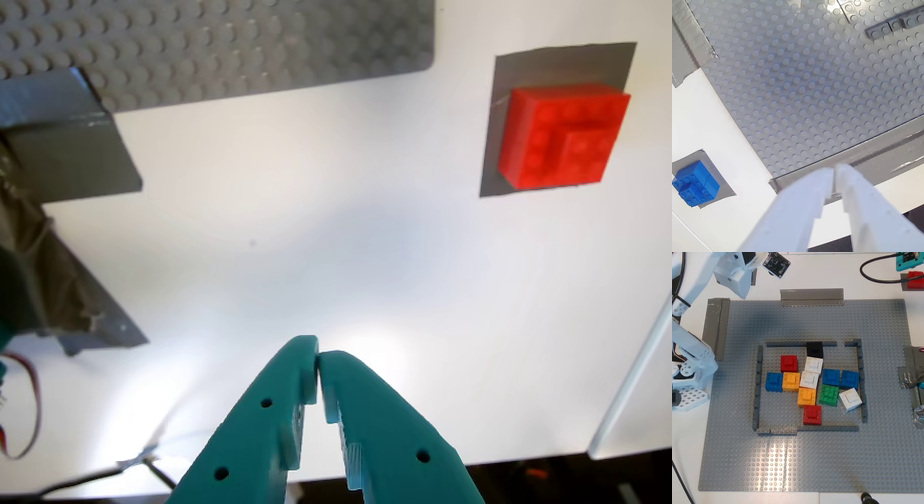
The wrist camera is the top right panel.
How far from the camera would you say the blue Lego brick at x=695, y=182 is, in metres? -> It's 0.238 m away.
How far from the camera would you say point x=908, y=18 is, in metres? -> It's 0.168 m away.
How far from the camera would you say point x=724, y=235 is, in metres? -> It's 0.295 m away.
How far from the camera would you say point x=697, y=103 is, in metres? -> It's 0.226 m away.
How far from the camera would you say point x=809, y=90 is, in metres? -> It's 0.216 m away.
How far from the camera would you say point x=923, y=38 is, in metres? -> It's 0.191 m away.
